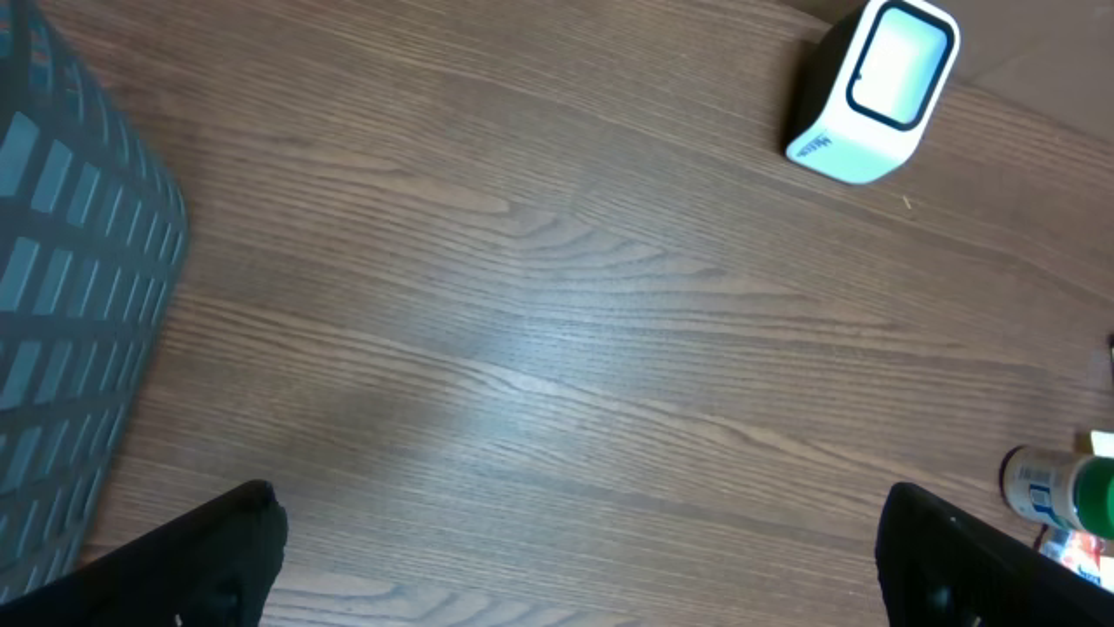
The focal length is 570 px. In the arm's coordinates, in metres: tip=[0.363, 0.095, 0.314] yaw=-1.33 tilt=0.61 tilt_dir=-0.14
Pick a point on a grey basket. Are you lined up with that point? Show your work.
Grey basket: pixel (91, 194)
Spot straight below the gripper: (443, 406)
Gap right in the image ≈ -0.152 m
Gap up in the image ≈ 0.093 m
Image right, in the arm's axes = (cos(yaw), sin(yaw)) = (cos(-1.33), sin(-1.33)) = (0.238, -0.971)
Image up, in the arm's axes = (-sin(yaw), cos(yaw)) = (0.971, 0.238)
Move = gap right * image right + gap up * image up = -0.152 * (0.238, -0.971) + 0.093 * (0.971, 0.238) = (0.054, 0.170) m
Goal = tip + move = (0.363, 0.095) + (0.054, 0.170) = (0.417, 0.265) m
Length of the move = sqrt(0.054^2 + 0.170^2) = 0.178 m
Lined up (within 0.02 m)? 0.178 >= 0.02, so no
